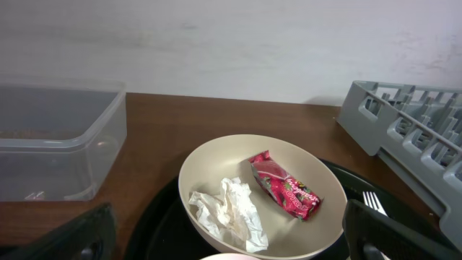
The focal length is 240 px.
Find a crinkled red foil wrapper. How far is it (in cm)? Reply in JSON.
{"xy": [294, 197], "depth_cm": 29.7}
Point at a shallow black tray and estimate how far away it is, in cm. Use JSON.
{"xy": [166, 238], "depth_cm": 25.8}
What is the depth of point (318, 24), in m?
0.543
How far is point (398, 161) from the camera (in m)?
0.394
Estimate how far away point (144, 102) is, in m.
0.549
